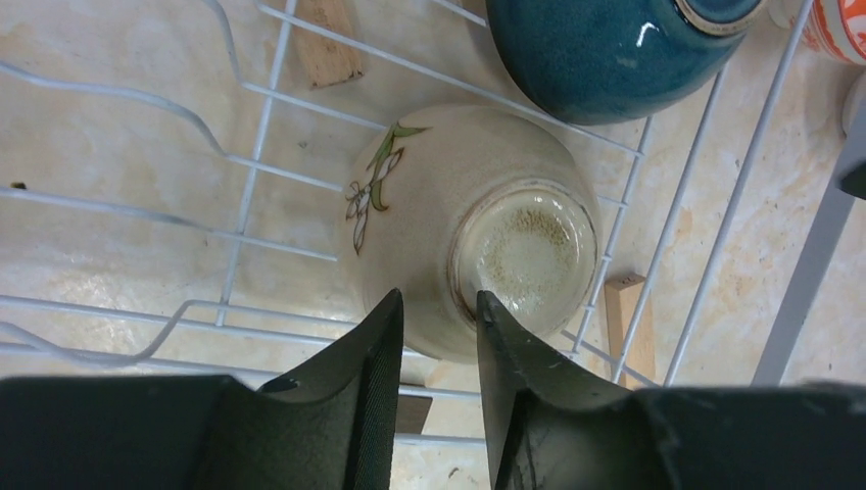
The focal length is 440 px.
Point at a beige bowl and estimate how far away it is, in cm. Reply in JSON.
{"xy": [429, 204], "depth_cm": 14.8}
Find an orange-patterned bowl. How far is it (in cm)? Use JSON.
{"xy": [839, 29], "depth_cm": 23.1}
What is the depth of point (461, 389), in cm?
26.6
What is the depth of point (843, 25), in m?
0.228
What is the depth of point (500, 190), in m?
0.145
